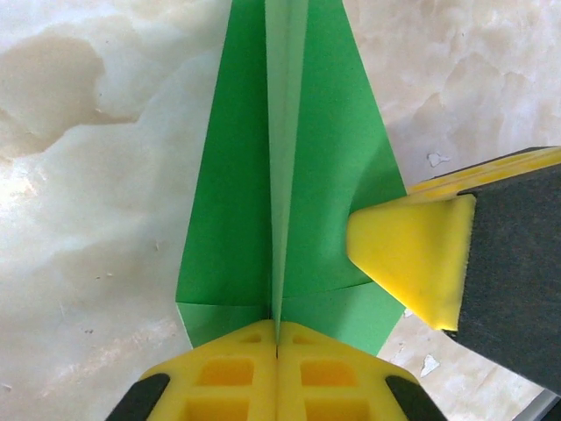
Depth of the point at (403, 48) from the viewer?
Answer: The estimated depth of the point at (403, 48) from the camera is 147 millimetres.
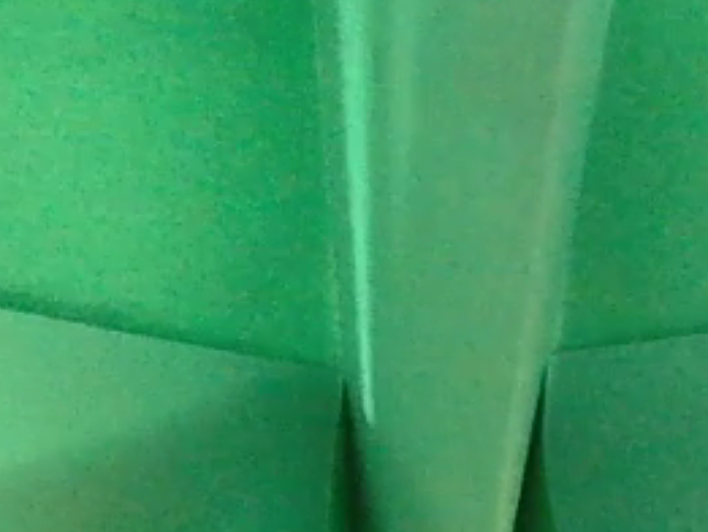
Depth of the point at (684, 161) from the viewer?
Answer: The estimated depth of the point at (684, 161) from the camera is 86 millimetres.
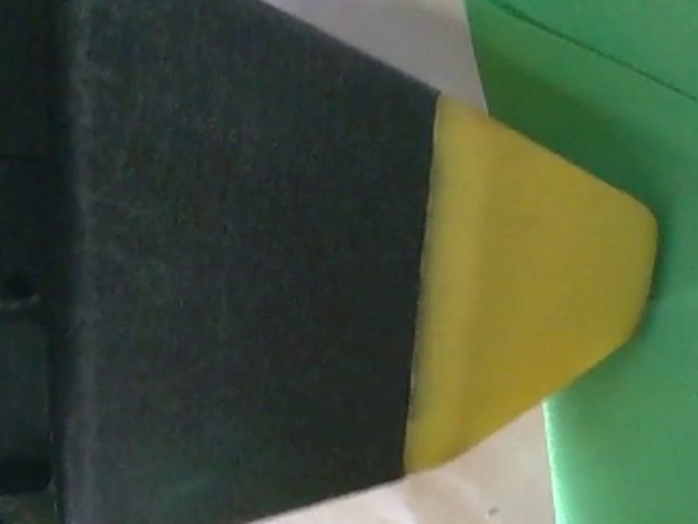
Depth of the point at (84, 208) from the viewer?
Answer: The estimated depth of the point at (84, 208) from the camera is 71 millimetres.
